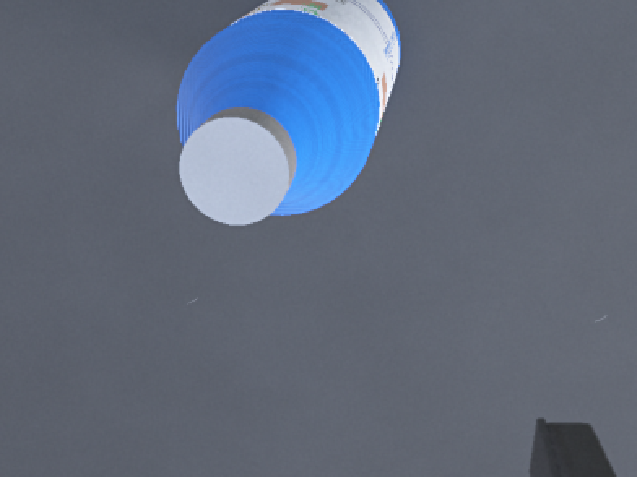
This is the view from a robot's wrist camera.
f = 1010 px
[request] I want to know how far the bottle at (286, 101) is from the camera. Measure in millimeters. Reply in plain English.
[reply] Maybe 292 mm.
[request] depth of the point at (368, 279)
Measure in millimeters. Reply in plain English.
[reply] Maybe 500 mm.
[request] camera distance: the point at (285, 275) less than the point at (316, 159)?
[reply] nope
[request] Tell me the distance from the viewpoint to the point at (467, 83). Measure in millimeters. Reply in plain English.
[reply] I'd say 461 mm.
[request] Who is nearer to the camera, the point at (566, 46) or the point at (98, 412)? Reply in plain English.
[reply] The point at (566, 46), it seems.
